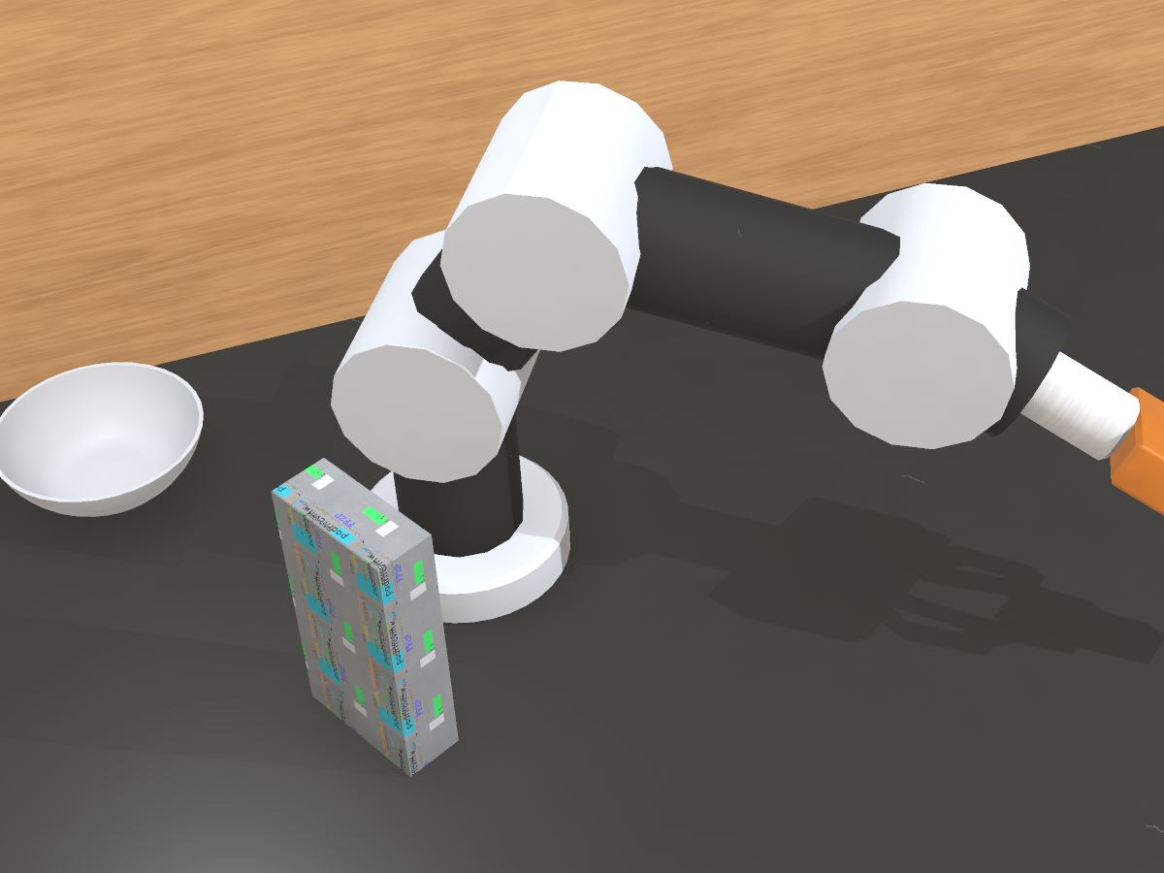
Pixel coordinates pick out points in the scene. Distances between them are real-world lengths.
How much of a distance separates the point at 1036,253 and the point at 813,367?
0.229 m

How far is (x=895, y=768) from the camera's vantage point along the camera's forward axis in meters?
1.175

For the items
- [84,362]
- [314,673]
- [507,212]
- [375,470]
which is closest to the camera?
[507,212]

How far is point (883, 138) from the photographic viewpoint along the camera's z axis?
5.691 ft

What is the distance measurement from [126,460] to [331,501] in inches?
13.82

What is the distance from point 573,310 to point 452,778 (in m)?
0.300

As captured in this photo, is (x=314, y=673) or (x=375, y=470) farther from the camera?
(x=375, y=470)

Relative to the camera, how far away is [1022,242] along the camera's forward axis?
1.162 metres

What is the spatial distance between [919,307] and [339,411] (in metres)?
0.354

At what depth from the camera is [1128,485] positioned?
3.643 ft

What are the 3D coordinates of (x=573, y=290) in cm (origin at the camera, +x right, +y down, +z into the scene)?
(-0.5, -8.0, 108.3)

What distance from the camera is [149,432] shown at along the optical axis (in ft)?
4.668

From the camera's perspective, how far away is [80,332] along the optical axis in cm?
158.9

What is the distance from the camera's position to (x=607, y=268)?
106.7 centimetres

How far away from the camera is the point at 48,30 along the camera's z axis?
4.657 ft

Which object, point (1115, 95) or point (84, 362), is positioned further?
point (1115, 95)

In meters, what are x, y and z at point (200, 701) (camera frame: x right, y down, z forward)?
(-0.241, 0.167, 1.239)

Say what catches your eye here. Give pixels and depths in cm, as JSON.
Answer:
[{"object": "bowl", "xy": [99, 437], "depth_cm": 142.6}]
